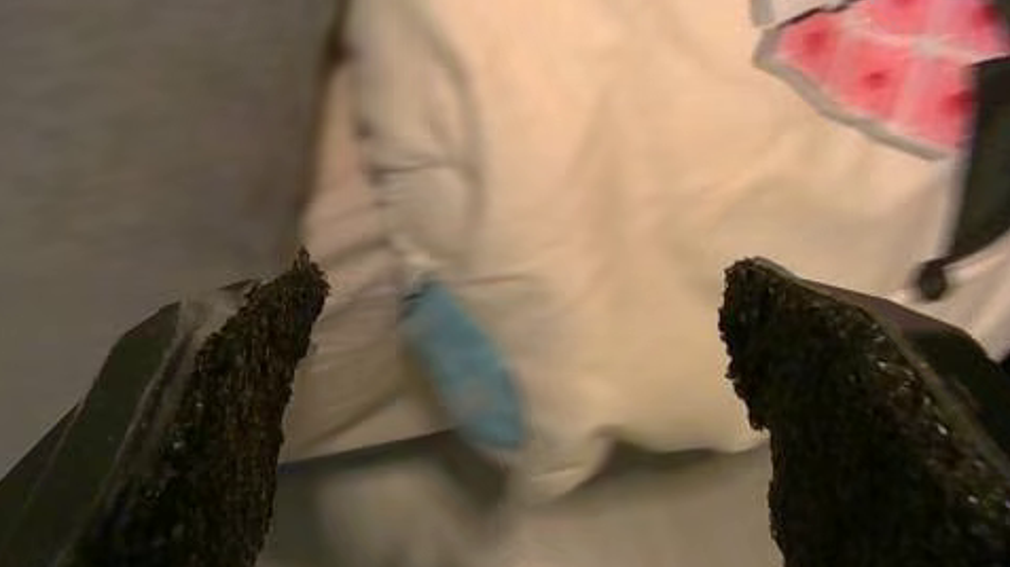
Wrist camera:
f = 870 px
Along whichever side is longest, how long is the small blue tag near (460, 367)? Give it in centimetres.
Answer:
The real-world length of the small blue tag near (460, 367) comes to approximately 7.5 centimetres.
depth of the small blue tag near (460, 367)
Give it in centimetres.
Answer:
Looking through the camera, the small blue tag near (460, 367) is about 32.0 centimetres away.
